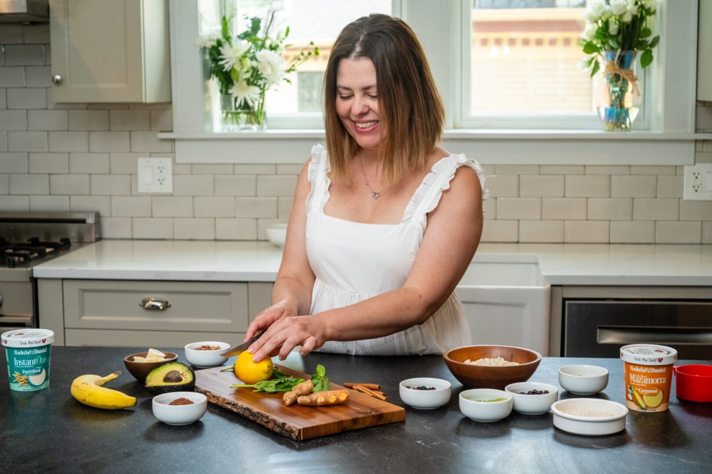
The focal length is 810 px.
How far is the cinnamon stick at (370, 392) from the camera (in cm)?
154.8
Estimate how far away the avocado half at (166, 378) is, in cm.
156.8
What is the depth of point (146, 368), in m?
1.623
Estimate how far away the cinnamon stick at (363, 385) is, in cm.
158.5
